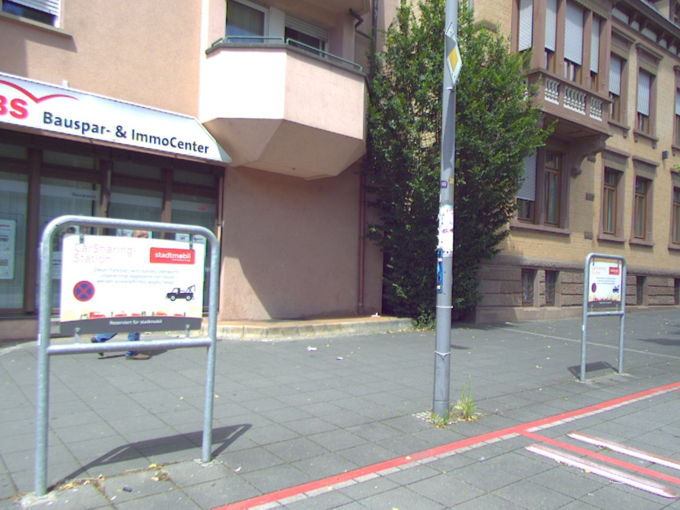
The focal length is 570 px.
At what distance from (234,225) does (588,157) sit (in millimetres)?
10610

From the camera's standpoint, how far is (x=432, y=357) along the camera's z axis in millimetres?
8271

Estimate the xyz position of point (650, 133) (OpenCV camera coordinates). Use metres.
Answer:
(10.15, -3.81, 18.16)

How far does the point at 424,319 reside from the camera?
1272 cm

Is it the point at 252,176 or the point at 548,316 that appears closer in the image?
the point at 252,176

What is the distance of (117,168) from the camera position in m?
9.84

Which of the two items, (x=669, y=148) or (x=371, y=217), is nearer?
(x=371, y=217)

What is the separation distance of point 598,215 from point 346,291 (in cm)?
875

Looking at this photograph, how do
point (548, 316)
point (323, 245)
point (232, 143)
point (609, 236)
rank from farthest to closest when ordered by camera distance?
point (609, 236) > point (548, 316) > point (323, 245) > point (232, 143)

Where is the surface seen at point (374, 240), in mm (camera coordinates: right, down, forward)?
(800, -315, 12820)

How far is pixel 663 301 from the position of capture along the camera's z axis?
731 inches

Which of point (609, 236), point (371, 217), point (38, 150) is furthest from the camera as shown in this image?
point (609, 236)

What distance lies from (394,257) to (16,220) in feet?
22.3

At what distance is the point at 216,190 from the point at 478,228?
5397 mm

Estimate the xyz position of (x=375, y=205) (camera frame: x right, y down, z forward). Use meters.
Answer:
(0.81, -1.06, 12.74)

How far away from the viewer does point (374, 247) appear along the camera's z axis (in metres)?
12.9

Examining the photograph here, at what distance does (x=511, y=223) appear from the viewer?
545 inches

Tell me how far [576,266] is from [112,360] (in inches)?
491

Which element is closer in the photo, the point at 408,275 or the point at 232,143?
the point at 232,143

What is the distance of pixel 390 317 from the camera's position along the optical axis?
1176 centimetres

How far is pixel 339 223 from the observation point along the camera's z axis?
1220 centimetres

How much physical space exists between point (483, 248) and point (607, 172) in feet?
22.6

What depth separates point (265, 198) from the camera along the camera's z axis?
11.0 meters
